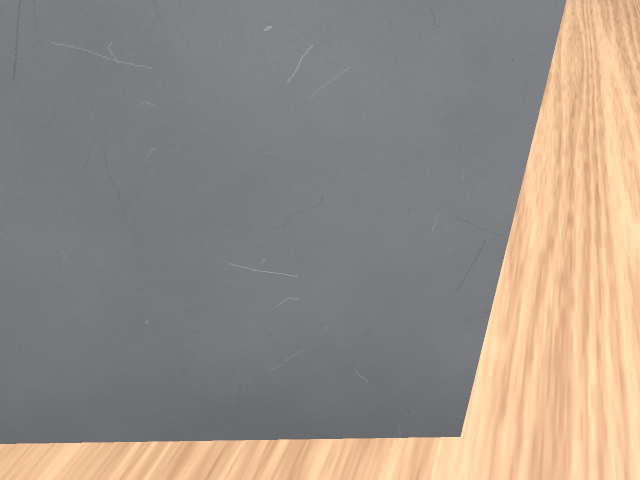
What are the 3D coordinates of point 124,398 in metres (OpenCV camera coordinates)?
(-0.056, 0.045, 0.186)

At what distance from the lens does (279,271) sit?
16.5 cm

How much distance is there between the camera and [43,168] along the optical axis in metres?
0.146

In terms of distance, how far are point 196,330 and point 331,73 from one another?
3.08 inches

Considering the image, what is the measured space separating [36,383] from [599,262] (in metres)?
0.235

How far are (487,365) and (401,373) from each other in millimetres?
58

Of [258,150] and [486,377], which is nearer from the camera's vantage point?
[258,150]

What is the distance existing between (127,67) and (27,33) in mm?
20

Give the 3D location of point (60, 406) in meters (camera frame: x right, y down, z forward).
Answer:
(-0.074, 0.048, 0.186)

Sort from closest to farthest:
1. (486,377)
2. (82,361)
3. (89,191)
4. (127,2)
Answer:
(127,2), (89,191), (82,361), (486,377)

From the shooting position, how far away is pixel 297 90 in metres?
0.140

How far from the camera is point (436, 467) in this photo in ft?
0.635

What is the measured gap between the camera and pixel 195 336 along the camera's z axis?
17.5 centimetres

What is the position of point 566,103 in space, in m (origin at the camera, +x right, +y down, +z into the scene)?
(0.177, -0.098, 0.466)

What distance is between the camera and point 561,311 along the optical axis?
260 millimetres

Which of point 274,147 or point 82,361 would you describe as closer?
point 274,147

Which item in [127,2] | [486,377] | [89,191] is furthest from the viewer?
[486,377]

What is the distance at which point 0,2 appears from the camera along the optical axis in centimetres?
12.7

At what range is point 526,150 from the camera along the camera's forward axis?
0.495 feet

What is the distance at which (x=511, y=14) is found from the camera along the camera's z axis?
134 millimetres

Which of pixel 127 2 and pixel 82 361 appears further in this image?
pixel 82 361

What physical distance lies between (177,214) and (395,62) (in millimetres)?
61

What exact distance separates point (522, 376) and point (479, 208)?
9.4cm
